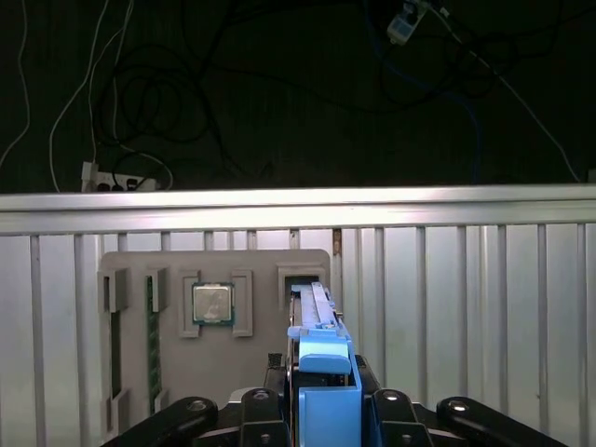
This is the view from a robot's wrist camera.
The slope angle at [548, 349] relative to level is 0 degrees.
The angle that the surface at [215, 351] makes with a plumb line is 89 degrees.
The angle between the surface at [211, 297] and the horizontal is 1 degree.
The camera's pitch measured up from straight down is 2 degrees.
